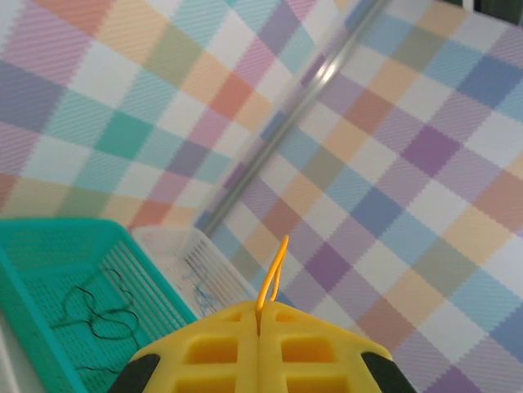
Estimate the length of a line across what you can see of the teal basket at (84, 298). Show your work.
Physical span ≈ 25.7 cm
Opposite edges: (17, 334), (133, 241)
Apparent span = √((133 - 17)² + (334 - 241)²) = 149 px
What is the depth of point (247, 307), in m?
0.085
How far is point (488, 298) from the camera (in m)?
0.606
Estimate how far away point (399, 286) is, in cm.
69.0
